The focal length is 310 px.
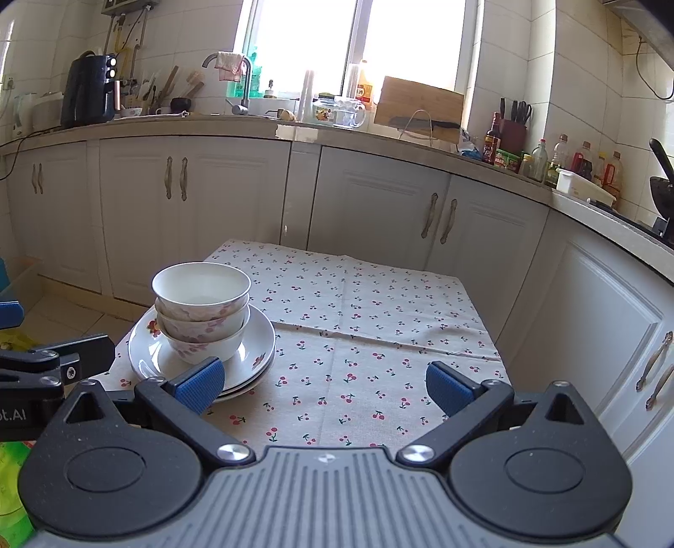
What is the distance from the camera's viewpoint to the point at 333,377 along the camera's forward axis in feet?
1.27

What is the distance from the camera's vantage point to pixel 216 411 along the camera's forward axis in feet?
1.02

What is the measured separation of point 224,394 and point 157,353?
0.401 feet

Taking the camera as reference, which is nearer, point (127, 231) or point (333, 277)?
point (333, 277)

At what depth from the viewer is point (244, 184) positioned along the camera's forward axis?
2.950ft

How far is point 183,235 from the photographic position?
3.273 ft

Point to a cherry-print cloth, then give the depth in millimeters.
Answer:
(357,303), 556 millimeters

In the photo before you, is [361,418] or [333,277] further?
[333,277]

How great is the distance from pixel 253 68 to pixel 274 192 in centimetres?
75.1

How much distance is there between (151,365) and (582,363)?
2.983 ft

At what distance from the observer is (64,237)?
1.04 metres

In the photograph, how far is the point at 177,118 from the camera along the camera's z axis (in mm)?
765

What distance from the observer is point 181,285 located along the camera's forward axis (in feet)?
1.12

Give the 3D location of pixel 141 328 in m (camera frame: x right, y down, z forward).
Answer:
(-0.234, 0.049, 0.347)

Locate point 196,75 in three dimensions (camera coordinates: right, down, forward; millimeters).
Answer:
(-605, -994, 1120)

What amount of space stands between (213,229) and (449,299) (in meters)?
0.76

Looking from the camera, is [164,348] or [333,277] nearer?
[164,348]

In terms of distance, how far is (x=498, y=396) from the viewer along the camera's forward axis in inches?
2.88
